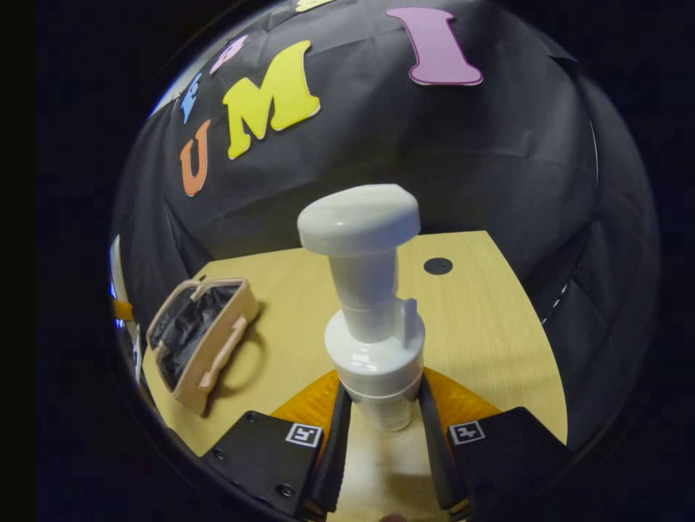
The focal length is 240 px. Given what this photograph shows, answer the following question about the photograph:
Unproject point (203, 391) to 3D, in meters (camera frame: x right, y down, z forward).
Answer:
(-0.262, 0.238, 0.289)

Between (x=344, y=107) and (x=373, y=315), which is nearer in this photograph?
(x=373, y=315)

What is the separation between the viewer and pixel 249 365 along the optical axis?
0.354 metres

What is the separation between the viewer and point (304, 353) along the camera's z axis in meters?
0.347

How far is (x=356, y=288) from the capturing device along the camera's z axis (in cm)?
7.2

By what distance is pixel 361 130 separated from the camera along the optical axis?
476 millimetres

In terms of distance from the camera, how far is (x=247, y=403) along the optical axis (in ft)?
0.934

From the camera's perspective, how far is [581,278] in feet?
1.589

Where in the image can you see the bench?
[485, 341]

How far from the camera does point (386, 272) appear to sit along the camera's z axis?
0.070m

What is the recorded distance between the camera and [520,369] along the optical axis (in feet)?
0.672

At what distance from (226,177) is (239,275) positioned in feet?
1.156

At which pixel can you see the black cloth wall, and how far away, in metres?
(427, 159), 0.484 metres

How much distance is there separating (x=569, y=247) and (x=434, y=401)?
750mm

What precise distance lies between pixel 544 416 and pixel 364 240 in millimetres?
297

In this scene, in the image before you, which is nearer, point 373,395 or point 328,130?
point 373,395

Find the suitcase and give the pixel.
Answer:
(199,341)

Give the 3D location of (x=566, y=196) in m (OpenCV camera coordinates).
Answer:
(0.561, -0.221, 0.408)

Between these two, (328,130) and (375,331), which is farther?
(328,130)

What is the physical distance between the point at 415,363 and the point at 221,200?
815mm
